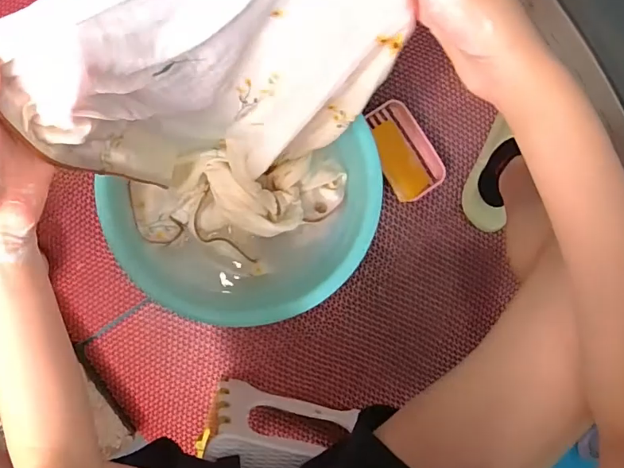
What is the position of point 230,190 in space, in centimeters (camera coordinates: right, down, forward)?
(-8.8, -4.8, 53.5)

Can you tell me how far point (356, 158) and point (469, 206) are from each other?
0.705 ft

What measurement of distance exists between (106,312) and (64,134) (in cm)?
46.3

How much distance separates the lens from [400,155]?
2.240ft

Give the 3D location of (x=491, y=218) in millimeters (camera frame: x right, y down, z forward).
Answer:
(270, -32, 697)

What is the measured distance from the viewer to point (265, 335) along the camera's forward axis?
0.694 metres

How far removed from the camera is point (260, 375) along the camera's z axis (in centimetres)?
69.4

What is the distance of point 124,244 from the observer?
1.780ft

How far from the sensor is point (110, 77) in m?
0.256

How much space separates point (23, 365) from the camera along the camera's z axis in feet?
0.889

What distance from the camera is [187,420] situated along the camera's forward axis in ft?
2.205

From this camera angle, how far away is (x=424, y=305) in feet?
2.373

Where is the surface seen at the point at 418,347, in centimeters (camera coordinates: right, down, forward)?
(16.8, 16.3, 72.2)

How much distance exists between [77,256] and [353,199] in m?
0.403

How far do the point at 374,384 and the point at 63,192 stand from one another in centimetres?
55.0

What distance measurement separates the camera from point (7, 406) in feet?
0.901
